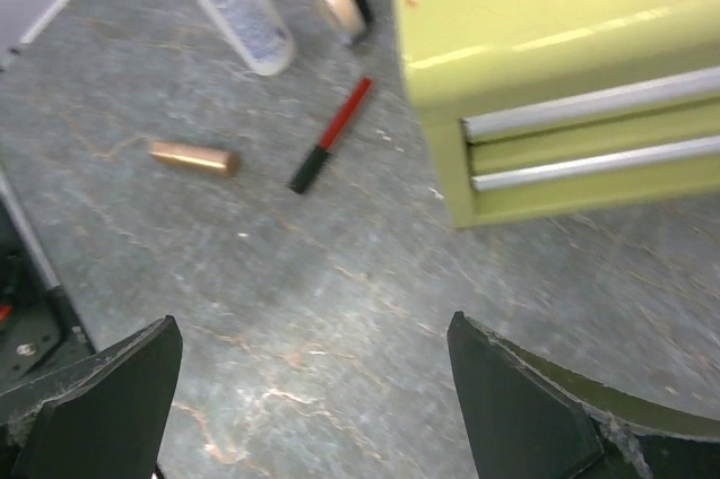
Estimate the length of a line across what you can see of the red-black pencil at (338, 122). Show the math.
Physical size: about 10.1 cm
Edge pixels: (295, 191), (368, 78)
Size in the image = sqrt((368 - 295)^2 + (191 - 78)^2) = 135 px
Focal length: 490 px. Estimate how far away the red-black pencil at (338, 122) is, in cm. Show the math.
Depth = focal length * physical size / size in the image = 490 * 10.1 / 135 = 36.7 cm
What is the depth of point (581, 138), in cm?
23.4
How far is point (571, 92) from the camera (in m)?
0.167
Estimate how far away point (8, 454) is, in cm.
6.7
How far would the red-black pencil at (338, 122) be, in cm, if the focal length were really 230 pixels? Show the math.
Depth = focal length * physical size / size in the image = 230 * 10.1 / 135 = 17.2 cm
